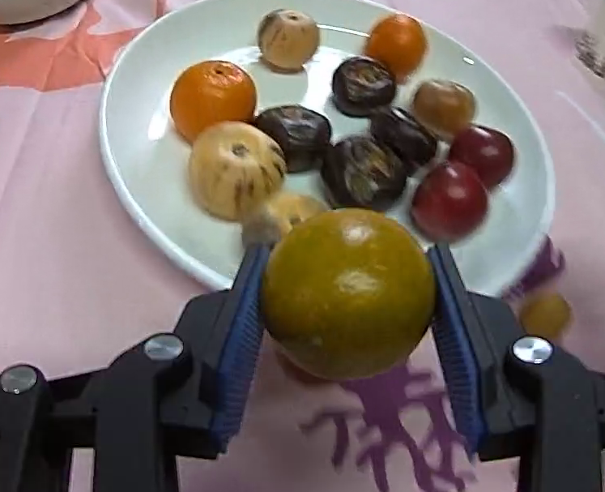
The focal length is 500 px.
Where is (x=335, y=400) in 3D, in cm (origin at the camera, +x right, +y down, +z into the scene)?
(1.3, 6.8, 20.8)

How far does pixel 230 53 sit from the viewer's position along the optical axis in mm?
305

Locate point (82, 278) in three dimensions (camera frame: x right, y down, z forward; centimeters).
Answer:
(-10.0, 1.9, 21.3)

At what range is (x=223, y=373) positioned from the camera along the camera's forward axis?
8.4cm

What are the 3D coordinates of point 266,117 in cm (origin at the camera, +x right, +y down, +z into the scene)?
(-1.9, -6.6, 25.0)

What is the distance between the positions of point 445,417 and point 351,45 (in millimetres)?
250

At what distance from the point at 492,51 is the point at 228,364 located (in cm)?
38.3

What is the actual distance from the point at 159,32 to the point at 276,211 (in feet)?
0.487

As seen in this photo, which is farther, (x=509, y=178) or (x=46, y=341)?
(x=509, y=178)

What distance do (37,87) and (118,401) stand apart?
10.40 inches

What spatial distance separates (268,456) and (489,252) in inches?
5.78

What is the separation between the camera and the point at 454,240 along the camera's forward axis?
0.244 meters

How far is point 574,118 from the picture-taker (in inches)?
13.65

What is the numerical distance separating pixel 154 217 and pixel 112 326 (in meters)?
0.052

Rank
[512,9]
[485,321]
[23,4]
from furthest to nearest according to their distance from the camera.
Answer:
[512,9] → [23,4] → [485,321]

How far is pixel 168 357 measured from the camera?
8.1 cm

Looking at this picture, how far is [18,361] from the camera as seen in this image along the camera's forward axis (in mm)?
186

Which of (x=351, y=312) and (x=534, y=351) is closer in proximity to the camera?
(x=534, y=351)

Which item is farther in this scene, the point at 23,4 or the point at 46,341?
the point at 23,4

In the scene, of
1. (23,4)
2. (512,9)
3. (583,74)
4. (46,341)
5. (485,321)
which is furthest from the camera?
(512,9)

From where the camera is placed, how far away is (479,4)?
16.15 inches

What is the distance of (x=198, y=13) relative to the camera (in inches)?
11.47

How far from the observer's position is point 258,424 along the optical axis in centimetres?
19.7
